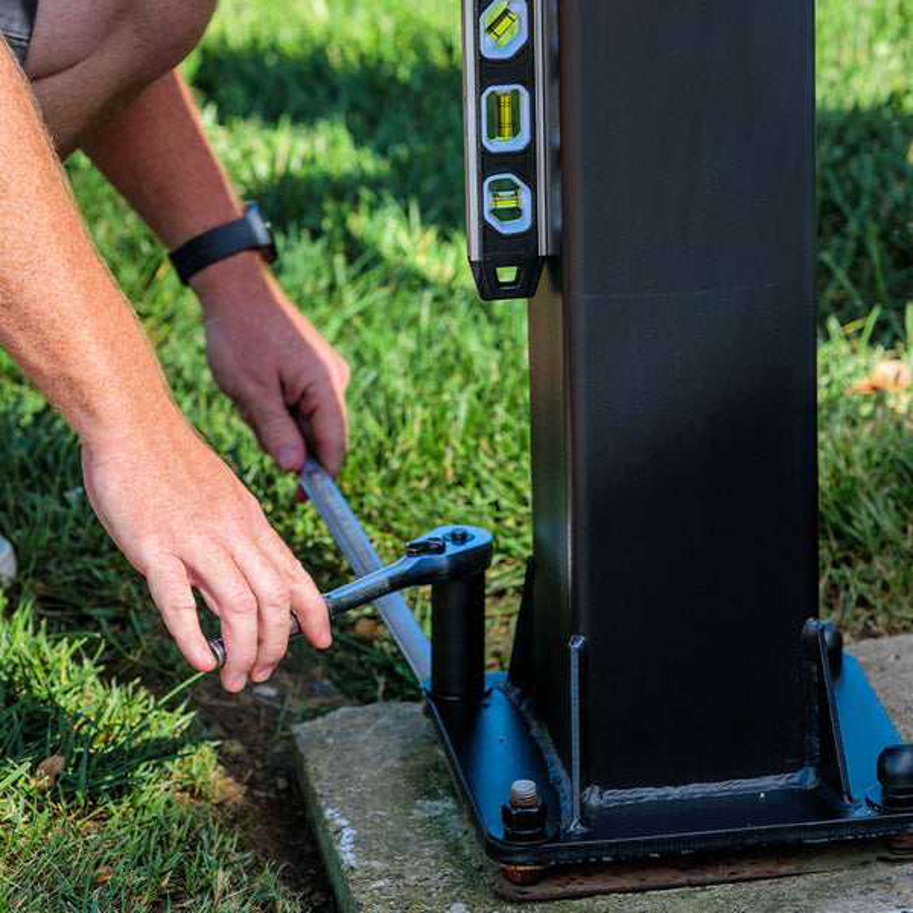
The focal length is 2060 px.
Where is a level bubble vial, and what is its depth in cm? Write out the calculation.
Position in the image: (505, 119)
Edge pixels: (505, 151), (507, 85)
Size in pixels = sqrt((507 - 505)**2 + (151 - 85)**2) = 66 px
True size ~ 3.9 cm
Distance from the camera = focal length * true size / size in pixels = 2060 * 3.9 / 66 = 121.7 cm
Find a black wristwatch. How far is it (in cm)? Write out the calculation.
Position in the image: (225, 244)
Edge pixels: (172, 264), (270, 227)
Size in pixels = sqrt((270 - 172)**2 + (264 - 227)**2) = 105 px
True size ~ 8.0 cm
Distance from the camera = focal length * true size / size in pixels = 2060 * 8.0 / 105 = 157.0 cm
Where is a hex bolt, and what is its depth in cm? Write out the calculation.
Position in the image: (524, 813)
Edge pixels: (522, 779), (527, 842)
Size in pixels = sqrt((527 - 522)**2 + (842 - 779)**2) = 63 px
True size ~ 3.8 cm
Distance from the camera = focal length * true size / size in pixels = 2060 * 3.8 / 63 = 124.3 cm
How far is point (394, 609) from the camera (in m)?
1.48
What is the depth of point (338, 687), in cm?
163.5
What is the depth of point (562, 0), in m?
1.20
